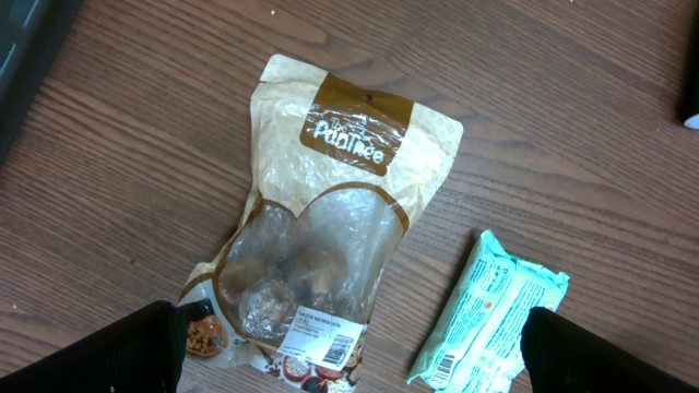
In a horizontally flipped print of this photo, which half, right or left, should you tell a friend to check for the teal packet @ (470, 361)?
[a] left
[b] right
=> a
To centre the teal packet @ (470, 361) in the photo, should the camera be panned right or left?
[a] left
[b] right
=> b
